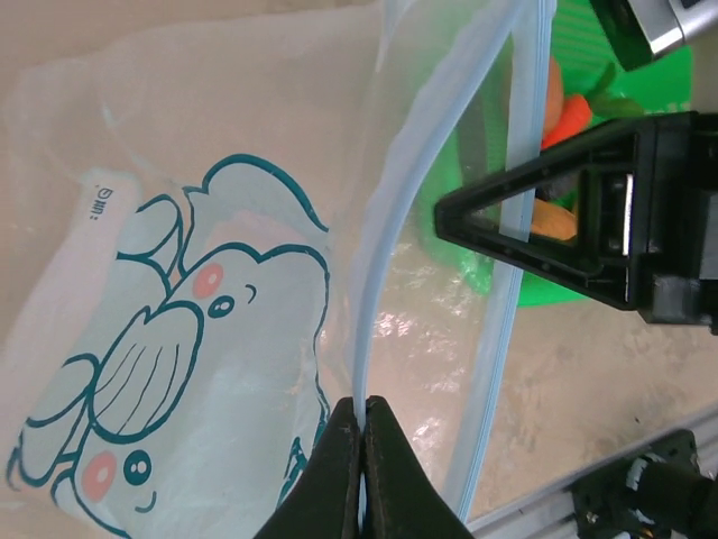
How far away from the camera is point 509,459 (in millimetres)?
419

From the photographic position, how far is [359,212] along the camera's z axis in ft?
1.180

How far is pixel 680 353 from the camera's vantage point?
0.534 metres

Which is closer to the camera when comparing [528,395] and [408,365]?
[408,365]

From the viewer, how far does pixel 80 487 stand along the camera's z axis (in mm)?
264

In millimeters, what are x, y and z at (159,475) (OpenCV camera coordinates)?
(-126, 135, 281)

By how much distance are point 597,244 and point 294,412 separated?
0.242m

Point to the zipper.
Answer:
(376, 258)

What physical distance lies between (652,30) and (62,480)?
364mm

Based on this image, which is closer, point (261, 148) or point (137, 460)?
point (137, 460)

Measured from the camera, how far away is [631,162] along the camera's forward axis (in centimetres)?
14.6

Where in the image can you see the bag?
(494, 326)

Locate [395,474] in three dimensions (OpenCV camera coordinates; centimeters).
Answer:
(0.6, 3.0, 6.3)

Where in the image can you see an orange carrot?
(570, 111)

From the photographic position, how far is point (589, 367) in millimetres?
469

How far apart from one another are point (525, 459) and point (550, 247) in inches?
12.89

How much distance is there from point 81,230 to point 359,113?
22.6cm

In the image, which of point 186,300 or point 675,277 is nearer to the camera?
point 675,277

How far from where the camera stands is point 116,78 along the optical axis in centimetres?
30.0

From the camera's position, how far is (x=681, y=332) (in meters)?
0.538
